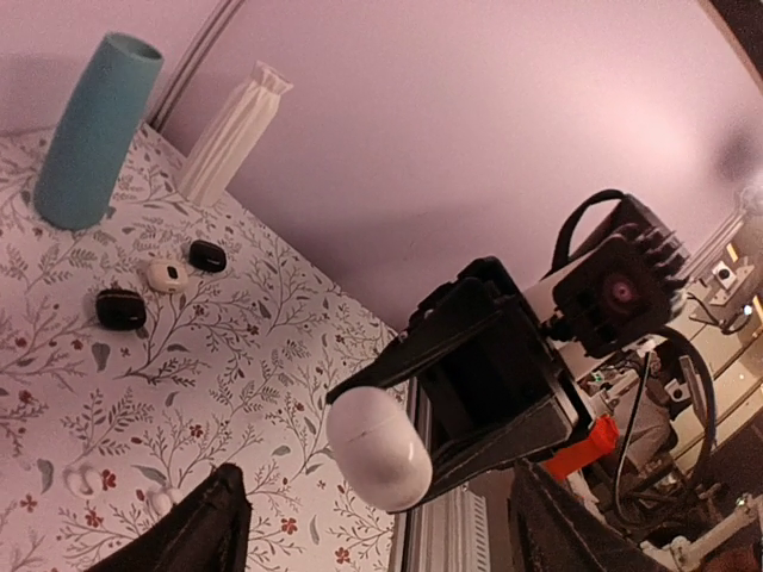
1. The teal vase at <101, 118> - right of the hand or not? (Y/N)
N
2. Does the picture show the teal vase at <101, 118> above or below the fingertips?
above
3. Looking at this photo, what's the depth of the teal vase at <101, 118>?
31.1 cm
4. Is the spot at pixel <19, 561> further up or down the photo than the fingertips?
down
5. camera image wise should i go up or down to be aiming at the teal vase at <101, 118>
up
